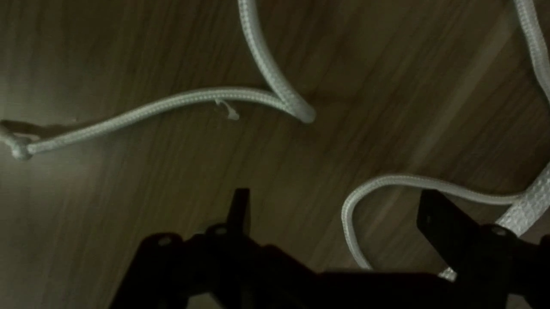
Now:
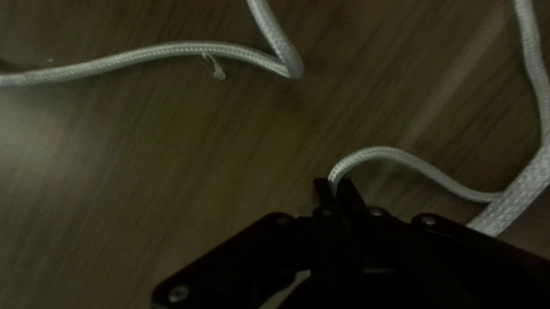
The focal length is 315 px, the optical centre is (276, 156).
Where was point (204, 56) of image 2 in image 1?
[218, 102]
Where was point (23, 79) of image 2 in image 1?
[54, 144]
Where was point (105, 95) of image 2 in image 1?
[129, 146]
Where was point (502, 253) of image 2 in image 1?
on the gripper
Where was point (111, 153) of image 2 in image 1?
[140, 196]
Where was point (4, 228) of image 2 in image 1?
[54, 269]
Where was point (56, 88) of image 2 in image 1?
[83, 145]
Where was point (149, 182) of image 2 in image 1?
[178, 217]
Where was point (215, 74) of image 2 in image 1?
[229, 117]
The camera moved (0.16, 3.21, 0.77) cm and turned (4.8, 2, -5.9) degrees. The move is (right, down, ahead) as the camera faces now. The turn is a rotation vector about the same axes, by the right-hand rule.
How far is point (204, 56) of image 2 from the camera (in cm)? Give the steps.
In image 1: (218, 102)
Lens distortion: small
With the camera's turn undone = (218, 102) rotated by (-4.8, -2, 5.9) degrees = (212, 122)
Shift in y = 122 − 56 = 66 px
Pixels from centre = 122 − 156 = -34 px
Depth = (focal length × move down − pixels from centre × move ahead) ÷ shift = (315 × 3.21 − (-34) × 0.77) ÷ 66 = (1011.15 − (-26.18)) ÷ 66 = 1037.33 ÷ 66 = 15.7 cm
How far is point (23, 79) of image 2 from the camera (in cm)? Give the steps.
In image 1: (54, 144)
Lens distortion: small
With the camera's turn undone = (54, 144) rotated by (-4.8, -2, 5.9) degrees = (39, 147)
Shift in y = 147 − 79 = 68 px
Pixels from centre = 147 − 156 = -9 px
Depth = (focal length × move down − pixels from centre × move ahead) ÷ shift = (315 × 3.21 − (-9) × 0.77) ÷ 68 = (1011.15 − (-6.93)) ÷ 68 = 1018.08 ÷ 68 = 15.0 cm
